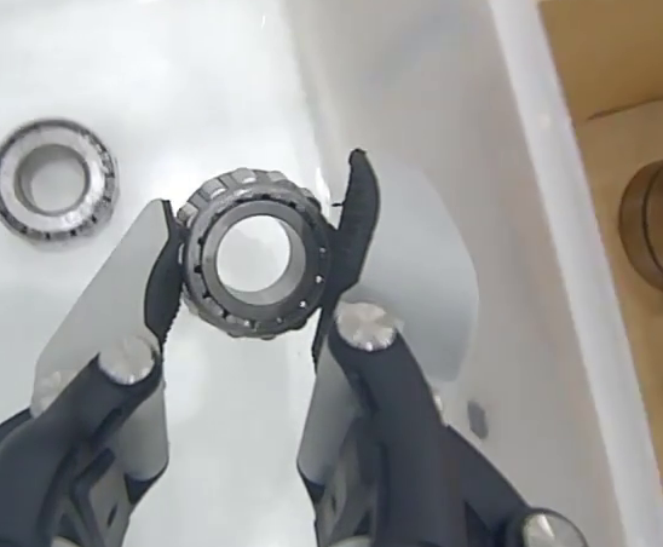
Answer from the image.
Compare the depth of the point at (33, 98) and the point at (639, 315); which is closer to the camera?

The point at (33, 98)

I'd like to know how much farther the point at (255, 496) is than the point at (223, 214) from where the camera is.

7.3 centimeters

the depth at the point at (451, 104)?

13.4 centimeters

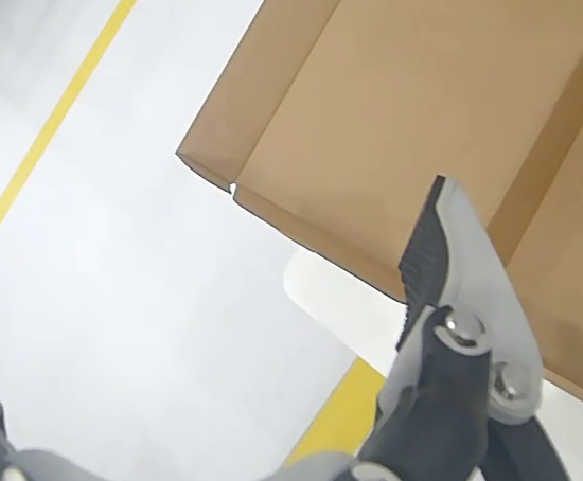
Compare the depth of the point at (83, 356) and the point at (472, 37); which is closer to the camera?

The point at (472, 37)

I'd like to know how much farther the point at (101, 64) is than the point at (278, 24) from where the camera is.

123.4 centimeters

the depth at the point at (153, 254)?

141.7 centimeters

